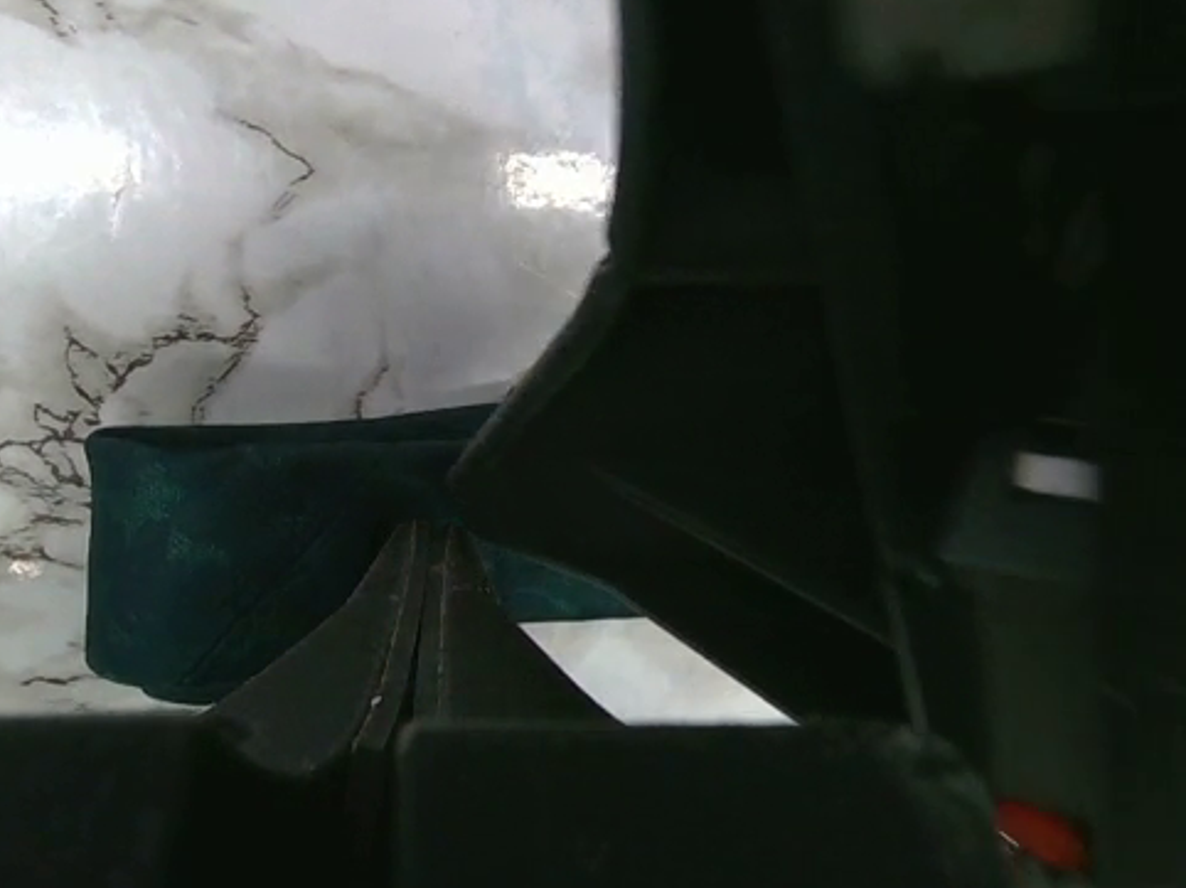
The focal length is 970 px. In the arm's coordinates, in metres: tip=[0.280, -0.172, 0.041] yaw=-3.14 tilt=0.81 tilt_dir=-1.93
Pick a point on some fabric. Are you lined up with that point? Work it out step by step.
Fabric: pixel (234, 535)
Spot straight below the gripper: (386, 514)
Gap right in the image ≈ -0.030 m
Gap up in the image ≈ 0.005 m, ignoring height (the point only appears below the landing spot because of the viewpoint)
Image right, in the arm's axes = (cos(yaw), sin(yaw)) = (cos(-3.14), sin(-3.14)) = (-1.000, -0.002)
Image up, in the arm's axes = (-sin(yaw), cos(yaw)) = (0.002, -1.000)
Move = gap right × image right + gap up × image up = -0.030 × (-1.000, -0.002) + 0.005 × (0.002, -1.000) = (0.030, -0.005) m
New position = tip + move = (0.280, -0.172) + (0.030, -0.005) = (0.310, -0.177) m
Distance to move = √(0.030² + (-0.005)²) = 0.030 m
Lined up (within 0.02 m)? 0.030 ≥ 0.02, so no
